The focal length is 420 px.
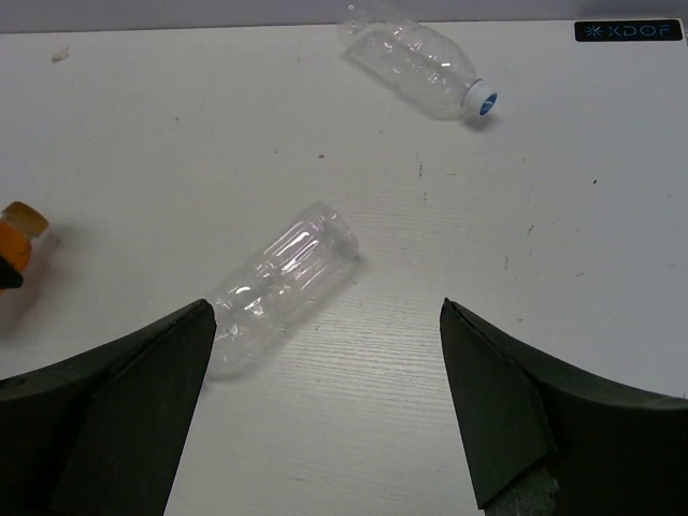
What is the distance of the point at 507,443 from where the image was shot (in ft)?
0.29

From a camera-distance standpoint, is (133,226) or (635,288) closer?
(635,288)

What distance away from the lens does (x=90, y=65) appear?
1.991 feet

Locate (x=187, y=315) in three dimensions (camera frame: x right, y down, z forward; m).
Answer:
(-0.046, 0.015, 0.124)

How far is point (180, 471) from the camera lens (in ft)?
1.18

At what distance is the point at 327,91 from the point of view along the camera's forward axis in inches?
20.22

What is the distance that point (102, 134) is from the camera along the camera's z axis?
54.5cm

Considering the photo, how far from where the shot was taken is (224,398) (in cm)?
38.1

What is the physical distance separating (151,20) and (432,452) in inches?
26.43

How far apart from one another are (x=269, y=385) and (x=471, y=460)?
0.29m

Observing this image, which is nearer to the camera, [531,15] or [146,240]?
[146,240]

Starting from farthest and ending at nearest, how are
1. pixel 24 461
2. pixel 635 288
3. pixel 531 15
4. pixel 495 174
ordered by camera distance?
pixel 531 15, pixel 495 174, pixel 635 288, pixel 24 461

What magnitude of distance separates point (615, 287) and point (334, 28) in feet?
1.51

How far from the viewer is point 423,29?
50.8cm

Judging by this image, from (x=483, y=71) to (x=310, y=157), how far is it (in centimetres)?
22.8

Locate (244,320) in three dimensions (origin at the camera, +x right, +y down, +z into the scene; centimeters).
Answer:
(-9.7, 5.5, 40.9)

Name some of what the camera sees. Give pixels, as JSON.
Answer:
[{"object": "clear bottle", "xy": [282, 285]}]

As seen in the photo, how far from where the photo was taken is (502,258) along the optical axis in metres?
0.39
